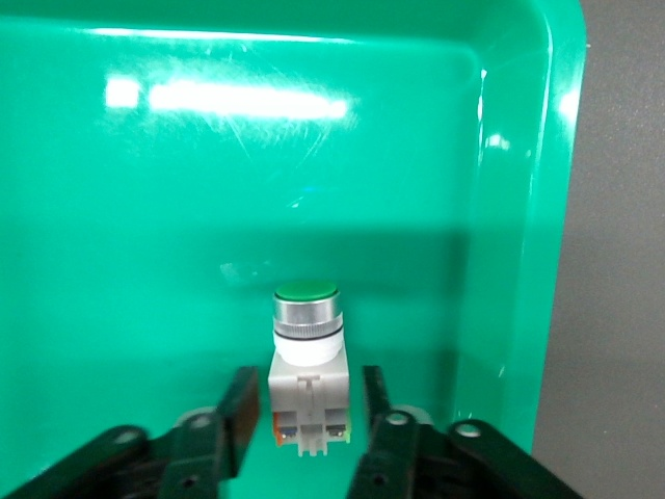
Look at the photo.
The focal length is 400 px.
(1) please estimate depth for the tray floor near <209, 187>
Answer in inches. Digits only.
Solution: 6.6
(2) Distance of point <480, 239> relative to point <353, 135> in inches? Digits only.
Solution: 2.7
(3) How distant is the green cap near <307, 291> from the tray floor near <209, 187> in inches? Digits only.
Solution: 2.4
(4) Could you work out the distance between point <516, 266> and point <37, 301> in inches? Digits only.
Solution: 7.9
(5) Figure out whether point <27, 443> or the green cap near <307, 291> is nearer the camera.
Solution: green cap near <307, 291>
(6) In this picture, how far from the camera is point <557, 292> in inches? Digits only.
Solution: 7.3
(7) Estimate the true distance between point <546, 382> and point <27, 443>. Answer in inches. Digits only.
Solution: 9.7
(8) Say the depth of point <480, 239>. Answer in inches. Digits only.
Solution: 6.7
